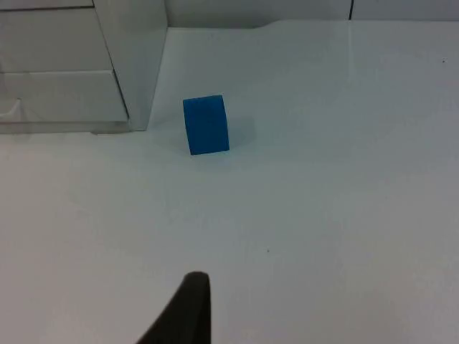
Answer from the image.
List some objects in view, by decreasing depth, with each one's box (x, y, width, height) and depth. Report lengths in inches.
1. blue block: [183, 95, 47, 60], 20.0 in
2. white drawer cabinet: [0, 0, 167, 133], 19.5 in

